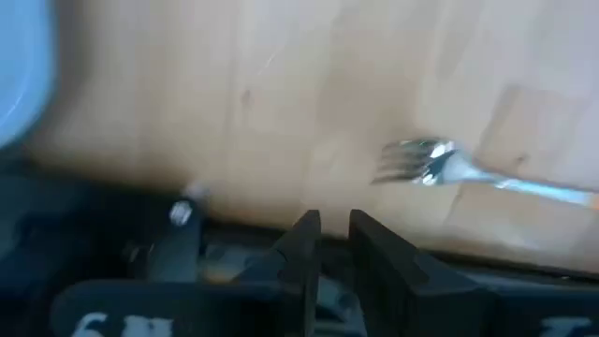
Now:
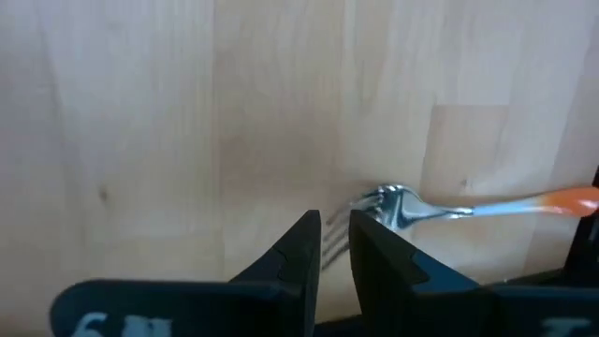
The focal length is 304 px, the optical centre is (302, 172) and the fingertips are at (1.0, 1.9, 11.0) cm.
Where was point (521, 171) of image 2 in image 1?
[584, 164]
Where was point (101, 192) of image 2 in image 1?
[244, 95]
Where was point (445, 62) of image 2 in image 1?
[525, 50]
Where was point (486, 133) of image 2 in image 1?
[553, 119]
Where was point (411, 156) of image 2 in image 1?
[473, 123]
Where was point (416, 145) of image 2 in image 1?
[481, 115]
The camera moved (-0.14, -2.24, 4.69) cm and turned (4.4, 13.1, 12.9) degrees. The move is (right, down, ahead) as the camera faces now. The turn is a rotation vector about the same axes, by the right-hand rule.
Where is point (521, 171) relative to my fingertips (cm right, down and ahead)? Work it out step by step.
Same point in image 1: (584, 164)
Lens distortion: small
Without the rotation = (584, 164) rotated by (-4.4, -13.1, -12.9) degrees = (470, 141)
Parallax in x = 470 - 521 = -51 px
Pixels from centre = 470 - 302 = 168 px
Depth = (focal length · move right - pixels from centre · move ahead) / parallax = (304 · (-0.14) - 168 · 4.69) / (-51) = (-42.56 - 787.92) / (-51) = -830.48 / (-51) = 16.3 cm
Right of the camera ≈ 11.9 cm
Down from the camera ≈ 0.0 cm
Offset = (right, down, depth) - fingertips = (11.9, 0.0, 16.3) - (1.0, 1.9, 11.0) = (10.9, -1.9, 5.3) cm
Between the fingers? no
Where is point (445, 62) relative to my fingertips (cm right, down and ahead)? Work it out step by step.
Same point in image 1: (525, 50)
Lens distortion: small
Without the rotation = (525, 50) rotated by (-4.4, -13.1, -12.9) degrees = (403, 56)
Parallax in x = 403 - 445 = -42 px
Pixels from centre = 403 - 302 = 101 px
Depth = (focal length · move right - pixels from centre · move ahead) / parallax = (304 · (-0.14) - 101 · 4.69) / (-42) = (-42.56 - 473.69) / (-42) = -516.25 / (-42) = 12.3 cm
Right of the camera = (x - centre x) · depth / focal length = (445 - 302) · 12.3 / 304 = 5.8 cm
Down from the camera = (y - centre y) · depth / focal length = (62 - 172) · 12.3 / 304 = -4.5 cm
Offset = (right, down, depth) - fingertips = (5.8, -4.5, 12.3) - (1.0, 1.9, 11.0) = (4.8, -6.4, 1.3) cm
Between the fingers? no
